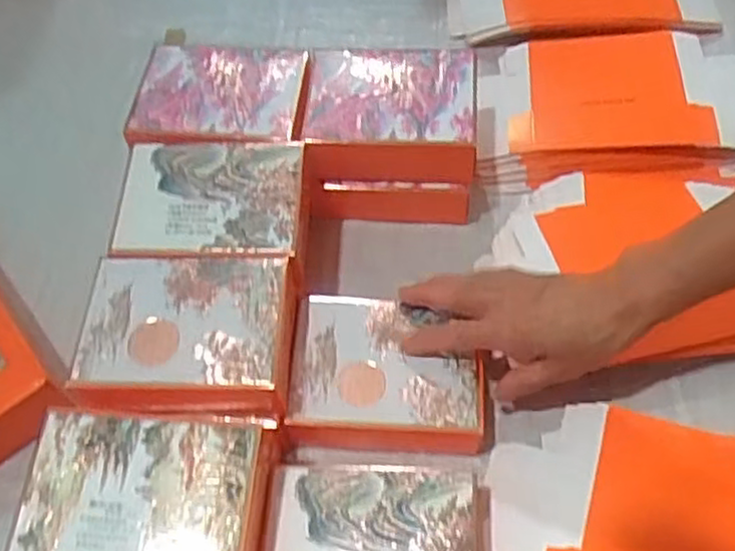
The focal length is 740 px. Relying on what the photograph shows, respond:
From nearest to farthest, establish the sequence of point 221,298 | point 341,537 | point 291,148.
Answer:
point 341,537, point 221,298, point 291,148

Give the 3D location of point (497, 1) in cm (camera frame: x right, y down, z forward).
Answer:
(13.6, -28.5, 76.4)

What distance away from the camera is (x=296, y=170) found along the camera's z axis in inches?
20.97

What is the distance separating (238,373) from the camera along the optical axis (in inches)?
17.65

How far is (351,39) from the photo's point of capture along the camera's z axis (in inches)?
29.67

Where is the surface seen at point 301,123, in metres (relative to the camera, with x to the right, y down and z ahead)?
(-0.050, -0.114, 0.553)

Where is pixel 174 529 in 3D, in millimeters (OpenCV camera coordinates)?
(-106, 140, 405)

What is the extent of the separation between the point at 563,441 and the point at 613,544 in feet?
0.238

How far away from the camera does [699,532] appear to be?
46.1 centimetres

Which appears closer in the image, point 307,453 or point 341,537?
point 341,537

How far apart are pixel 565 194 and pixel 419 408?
9.50 inches

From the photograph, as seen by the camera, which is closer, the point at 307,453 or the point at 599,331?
the point at 599,331

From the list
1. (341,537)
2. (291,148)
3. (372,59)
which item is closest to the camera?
(341,537)

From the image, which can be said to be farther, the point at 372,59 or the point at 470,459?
the point at 372,59

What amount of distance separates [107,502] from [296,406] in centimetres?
13.1

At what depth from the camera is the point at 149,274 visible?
0.491 m

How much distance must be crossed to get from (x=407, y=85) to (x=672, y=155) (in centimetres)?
23.8

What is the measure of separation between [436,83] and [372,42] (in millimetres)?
215

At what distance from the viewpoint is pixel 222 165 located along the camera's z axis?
0.535 meters

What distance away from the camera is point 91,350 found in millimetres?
461

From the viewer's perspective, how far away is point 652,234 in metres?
0.670

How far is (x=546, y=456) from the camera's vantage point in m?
0.500

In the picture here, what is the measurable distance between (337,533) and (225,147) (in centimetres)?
28.3
